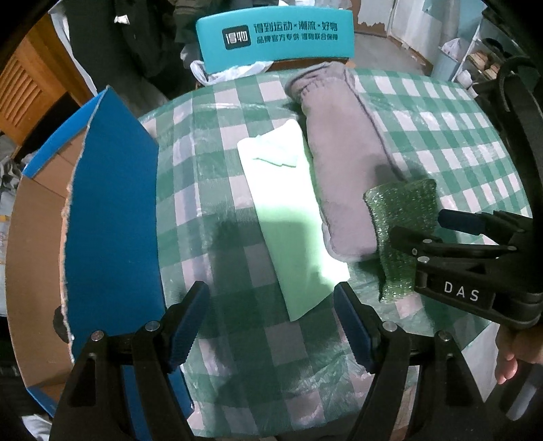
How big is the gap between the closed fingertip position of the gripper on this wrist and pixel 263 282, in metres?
0.036

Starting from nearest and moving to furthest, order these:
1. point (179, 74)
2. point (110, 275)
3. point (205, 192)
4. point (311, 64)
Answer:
point (110, 275) < point (205, 192) < point (311, 64) < point (179, 74)

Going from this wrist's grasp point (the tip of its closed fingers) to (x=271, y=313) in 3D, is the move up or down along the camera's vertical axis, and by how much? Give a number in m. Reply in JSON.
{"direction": "down", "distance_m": 0.033}

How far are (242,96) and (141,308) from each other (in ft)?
0.844

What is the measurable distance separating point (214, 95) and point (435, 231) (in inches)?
12.37

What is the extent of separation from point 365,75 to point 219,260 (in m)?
0.324

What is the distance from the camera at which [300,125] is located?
0.709 ft

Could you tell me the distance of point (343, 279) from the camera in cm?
16.9

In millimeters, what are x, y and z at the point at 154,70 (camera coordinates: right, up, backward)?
(-274, 372, -326)

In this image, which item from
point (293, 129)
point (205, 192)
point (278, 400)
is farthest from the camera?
point (293, 129)

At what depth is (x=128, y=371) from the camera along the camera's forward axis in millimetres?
92

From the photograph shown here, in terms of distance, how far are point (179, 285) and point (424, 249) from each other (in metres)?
0.192

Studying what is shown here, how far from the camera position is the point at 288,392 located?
5.18 inches

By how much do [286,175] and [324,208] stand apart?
0.165ft

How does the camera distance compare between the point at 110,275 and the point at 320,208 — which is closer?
the point at 110,275

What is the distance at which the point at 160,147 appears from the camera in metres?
0.218

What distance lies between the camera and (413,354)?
56 mm

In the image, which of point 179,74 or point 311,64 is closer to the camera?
point 311,64

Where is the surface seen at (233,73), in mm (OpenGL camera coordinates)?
(-74, 313, -331)

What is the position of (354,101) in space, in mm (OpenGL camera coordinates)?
(84, 127, -167)

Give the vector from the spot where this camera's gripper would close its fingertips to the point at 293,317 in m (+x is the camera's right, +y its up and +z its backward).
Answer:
(0.019, -0.036, -0.025)

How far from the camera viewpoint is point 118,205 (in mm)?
131

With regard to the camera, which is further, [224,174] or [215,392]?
[224,174]

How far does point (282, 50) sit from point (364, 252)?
42.3cm

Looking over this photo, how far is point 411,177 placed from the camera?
20.2cm

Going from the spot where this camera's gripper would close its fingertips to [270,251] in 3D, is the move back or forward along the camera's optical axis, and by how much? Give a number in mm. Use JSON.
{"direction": "forward", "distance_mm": 42}

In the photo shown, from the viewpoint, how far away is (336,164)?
0.525 ft
